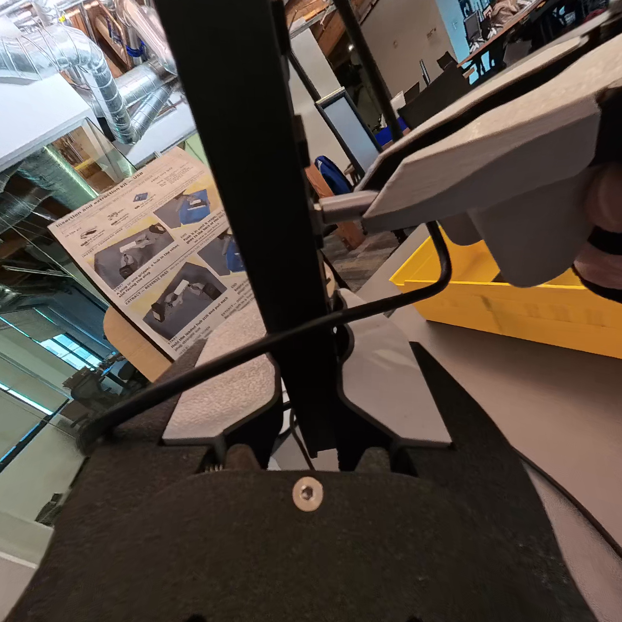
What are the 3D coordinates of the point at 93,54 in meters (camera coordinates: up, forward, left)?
(1.899, 1.933, 1.613)

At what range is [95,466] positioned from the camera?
56 millimetres

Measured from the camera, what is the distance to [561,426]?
240 mm

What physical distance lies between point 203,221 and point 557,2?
5152 millimetres

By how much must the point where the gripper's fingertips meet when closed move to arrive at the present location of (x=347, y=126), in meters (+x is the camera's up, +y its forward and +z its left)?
(0.615, 0.739, -0.124)

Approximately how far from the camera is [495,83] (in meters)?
0.095

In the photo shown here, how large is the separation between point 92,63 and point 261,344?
10.262 ft

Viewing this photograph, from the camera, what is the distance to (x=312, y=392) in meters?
0.095

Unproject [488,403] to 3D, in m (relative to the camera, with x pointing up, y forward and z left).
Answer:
(-0.104, 0.293, -0.199)

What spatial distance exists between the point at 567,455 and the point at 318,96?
212.0cm

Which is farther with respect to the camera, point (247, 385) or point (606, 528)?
point (606, 528)

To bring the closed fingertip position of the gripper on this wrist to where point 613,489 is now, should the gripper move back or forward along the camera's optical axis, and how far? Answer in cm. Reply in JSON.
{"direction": "forward", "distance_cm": 5.1}

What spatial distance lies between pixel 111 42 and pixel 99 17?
6.75 inches

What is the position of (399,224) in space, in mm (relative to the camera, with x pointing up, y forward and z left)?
(27, 82, -28)

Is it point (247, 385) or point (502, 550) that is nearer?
point (502, 550)

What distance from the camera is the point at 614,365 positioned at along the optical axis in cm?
24.9

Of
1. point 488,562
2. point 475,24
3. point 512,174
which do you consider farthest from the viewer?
point 475,24

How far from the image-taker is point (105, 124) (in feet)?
8.798

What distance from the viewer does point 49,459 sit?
11.087 ft

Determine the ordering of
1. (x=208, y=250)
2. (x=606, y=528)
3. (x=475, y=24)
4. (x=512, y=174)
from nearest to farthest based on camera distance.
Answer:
(x=512, y=174)
(x=606, y=528)
(x=208, y=250)
(x=475, y=24)

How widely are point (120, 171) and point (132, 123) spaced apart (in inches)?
22.44

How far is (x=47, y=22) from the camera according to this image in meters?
1.769

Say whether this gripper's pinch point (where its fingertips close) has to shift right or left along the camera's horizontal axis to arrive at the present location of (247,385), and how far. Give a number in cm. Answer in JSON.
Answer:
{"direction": "left", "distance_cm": 1.7}

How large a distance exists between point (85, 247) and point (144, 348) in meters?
0.208

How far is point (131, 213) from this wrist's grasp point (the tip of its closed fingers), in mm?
481

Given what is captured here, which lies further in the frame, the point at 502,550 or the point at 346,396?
the point at 346,396

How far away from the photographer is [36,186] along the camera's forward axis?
3.136 meters
